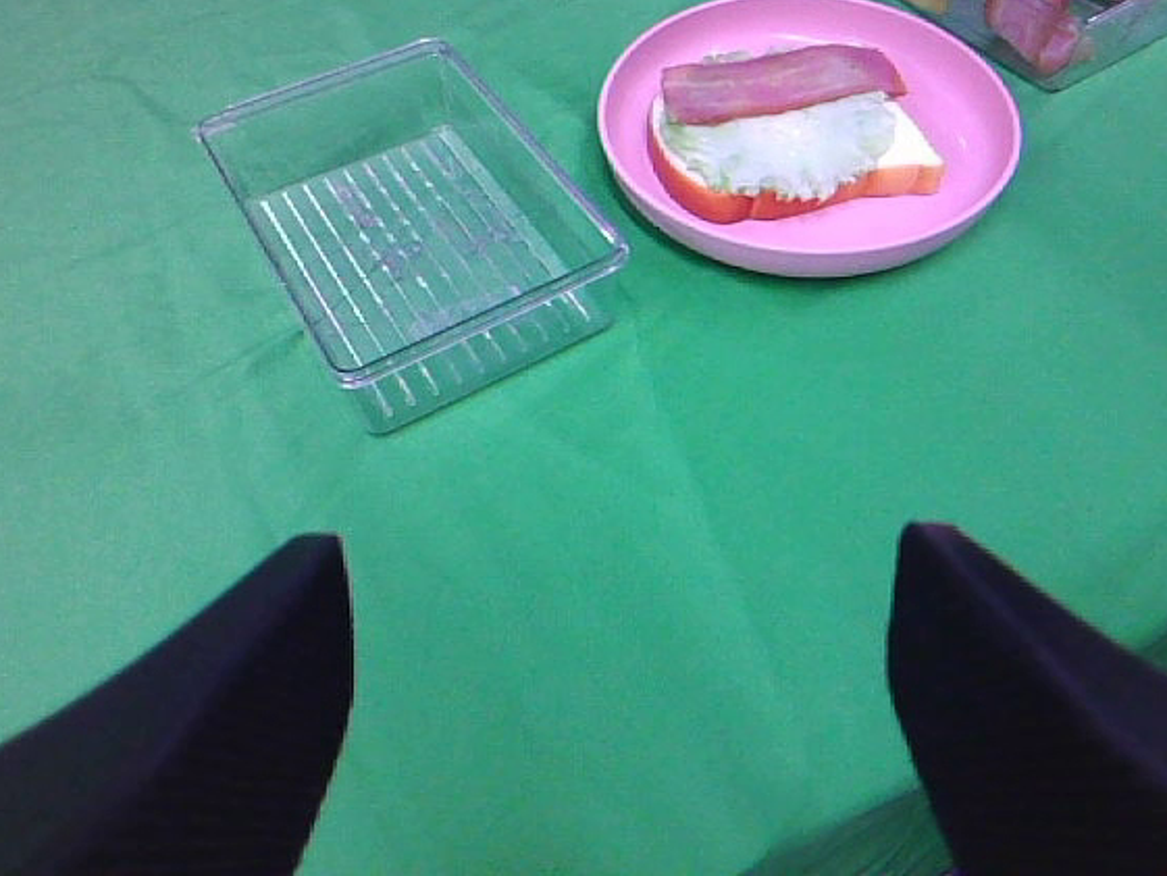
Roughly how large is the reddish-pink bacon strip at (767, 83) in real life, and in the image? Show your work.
Physical span ≈ 12.2 cm
Endpoints: (665, 98), (891, 65)
Span in the image = √((891 - 665)² + (98 - 65)²) = 228 px
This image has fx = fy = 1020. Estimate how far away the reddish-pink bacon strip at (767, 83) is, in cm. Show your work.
Distance from the camera = focal length × physical span / span in the image = 1020 × 12.2 / 228 = 54.6 cm
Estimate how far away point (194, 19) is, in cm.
64.4
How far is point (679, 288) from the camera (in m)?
0.488
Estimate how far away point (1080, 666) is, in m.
0.086
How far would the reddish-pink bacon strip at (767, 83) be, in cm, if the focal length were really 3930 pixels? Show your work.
Distance from the camera = focal length × physical span / span in the image = 3930 × 12.2 / 228 = 210.3 cm
